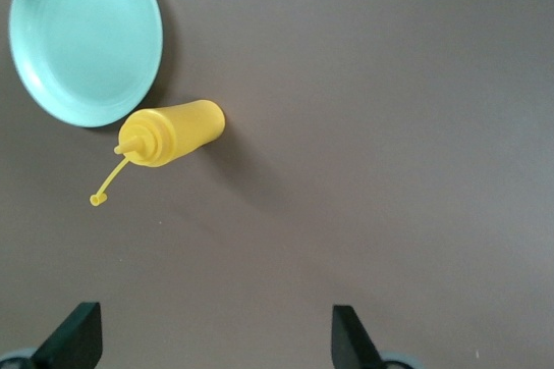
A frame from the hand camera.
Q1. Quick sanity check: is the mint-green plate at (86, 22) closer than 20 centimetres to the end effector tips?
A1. no

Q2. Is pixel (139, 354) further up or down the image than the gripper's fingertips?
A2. Pixel (139, 354) is further down in the image.

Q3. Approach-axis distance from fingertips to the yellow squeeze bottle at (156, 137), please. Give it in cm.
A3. 14.4 centimetres.

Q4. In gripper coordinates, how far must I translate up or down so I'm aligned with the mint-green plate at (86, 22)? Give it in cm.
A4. Move the gripper 19.6 centimetres up.

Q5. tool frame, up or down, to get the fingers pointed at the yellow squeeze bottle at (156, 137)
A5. Move the gripper up.

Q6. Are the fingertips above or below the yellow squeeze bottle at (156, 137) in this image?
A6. In the image, the fingertips are below the yellow squeeze bottle at (156, 137).

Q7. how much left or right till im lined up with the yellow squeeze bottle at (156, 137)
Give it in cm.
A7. Just about 5.6 centimetres to the left.

